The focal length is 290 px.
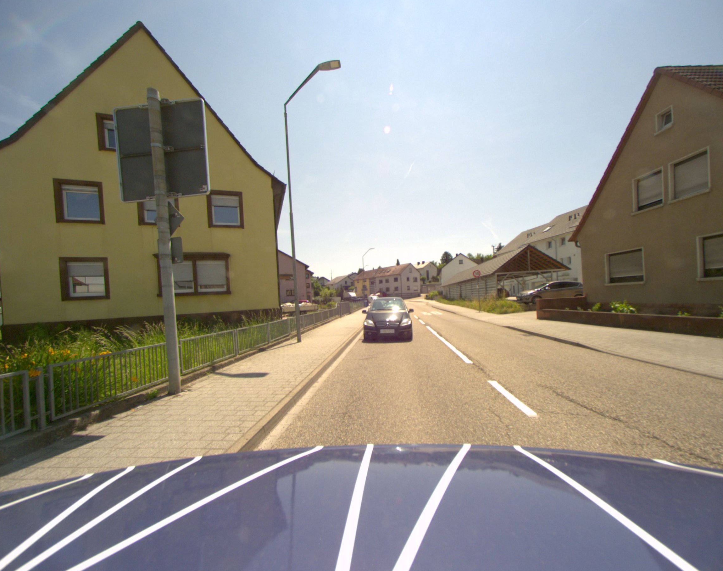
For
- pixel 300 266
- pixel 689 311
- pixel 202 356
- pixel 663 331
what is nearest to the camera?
pixel 202 356

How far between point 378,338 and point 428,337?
2.50 metres

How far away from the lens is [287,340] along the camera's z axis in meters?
10.6

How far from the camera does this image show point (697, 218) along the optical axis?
911cm

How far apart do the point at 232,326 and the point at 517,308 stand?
17.4 m

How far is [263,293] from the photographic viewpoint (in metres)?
12.9

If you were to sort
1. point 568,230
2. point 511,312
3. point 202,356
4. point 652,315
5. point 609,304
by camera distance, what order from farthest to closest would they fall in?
point 568,230 → point 511,312 → point 609,304 → point 652,315 → point 202,356

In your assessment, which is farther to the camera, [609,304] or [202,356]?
[609,304]

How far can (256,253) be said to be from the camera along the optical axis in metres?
12.9

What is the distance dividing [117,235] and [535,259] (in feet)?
92.5

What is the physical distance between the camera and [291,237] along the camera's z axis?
992 centimetres

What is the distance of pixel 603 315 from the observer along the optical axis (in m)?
10.3

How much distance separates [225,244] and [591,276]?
16957mm

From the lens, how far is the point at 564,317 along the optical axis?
40.1 feet

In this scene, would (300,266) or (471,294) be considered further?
(300,266)

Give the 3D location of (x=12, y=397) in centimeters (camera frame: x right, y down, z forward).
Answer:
(-344, 112, 289)

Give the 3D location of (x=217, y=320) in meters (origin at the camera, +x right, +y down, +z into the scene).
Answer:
(-5.91, 1.49, 11.98)

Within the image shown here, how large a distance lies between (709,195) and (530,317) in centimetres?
892

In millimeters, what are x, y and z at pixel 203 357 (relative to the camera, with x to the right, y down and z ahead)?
(-3255, 1495, 5960)

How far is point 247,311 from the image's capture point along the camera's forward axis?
498 inches

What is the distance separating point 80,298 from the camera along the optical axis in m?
11.1

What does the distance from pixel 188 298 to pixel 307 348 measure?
6018mm

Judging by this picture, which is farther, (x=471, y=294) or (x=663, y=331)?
(x=471, y=294)
